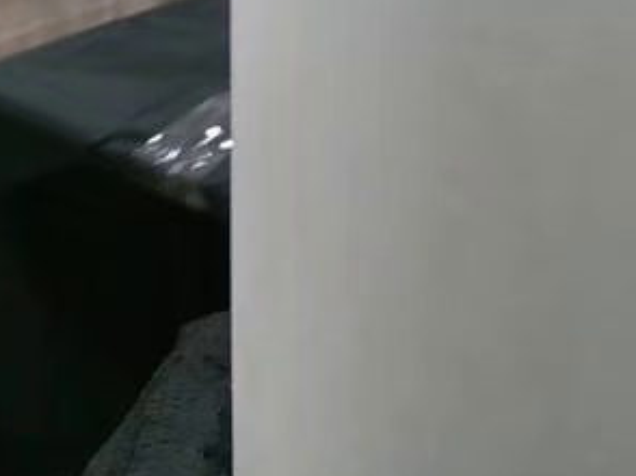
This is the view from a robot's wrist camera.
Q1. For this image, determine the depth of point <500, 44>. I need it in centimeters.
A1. 5.7 cm

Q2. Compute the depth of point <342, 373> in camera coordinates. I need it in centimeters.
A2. 5.6 cm

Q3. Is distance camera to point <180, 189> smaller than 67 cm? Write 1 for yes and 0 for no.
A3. 1

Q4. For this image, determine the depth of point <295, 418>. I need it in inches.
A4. 2.3 in

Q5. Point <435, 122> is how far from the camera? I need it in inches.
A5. 2.2 in

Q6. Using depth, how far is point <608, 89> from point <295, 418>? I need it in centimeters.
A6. 3.0 cm

